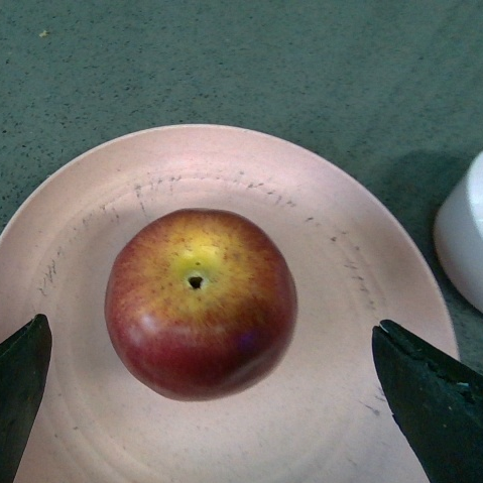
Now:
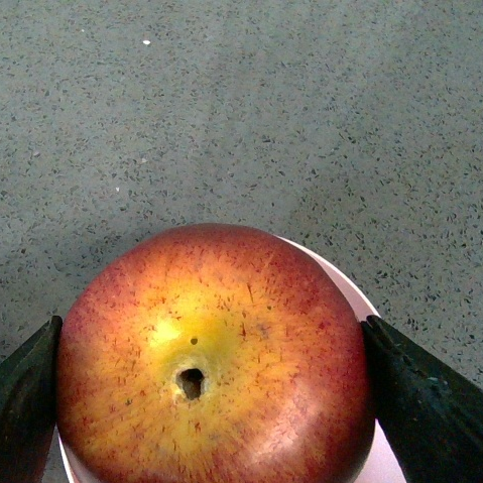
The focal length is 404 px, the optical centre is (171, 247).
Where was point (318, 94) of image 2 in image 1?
out of view
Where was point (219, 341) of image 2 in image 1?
moved
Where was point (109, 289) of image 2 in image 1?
moved
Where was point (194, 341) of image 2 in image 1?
moved
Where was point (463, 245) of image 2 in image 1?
out of view
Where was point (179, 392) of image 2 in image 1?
moved
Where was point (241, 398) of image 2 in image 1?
moved
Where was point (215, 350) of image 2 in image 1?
moved
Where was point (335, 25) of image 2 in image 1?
out of view
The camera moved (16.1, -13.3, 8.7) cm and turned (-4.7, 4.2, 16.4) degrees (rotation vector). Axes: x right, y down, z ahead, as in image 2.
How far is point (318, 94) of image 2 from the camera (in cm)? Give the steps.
Match in image 1: out of view, so can't triangulate
Depth by eye: about 24.6 cm
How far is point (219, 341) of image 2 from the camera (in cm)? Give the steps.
Match in image 1: it moved, so can't triangulate
Depth by eye: about 7.7 cm
